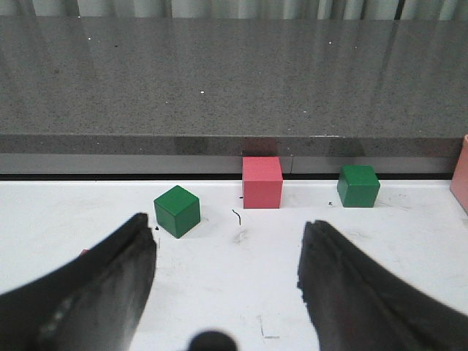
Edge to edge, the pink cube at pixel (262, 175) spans 6 cm.
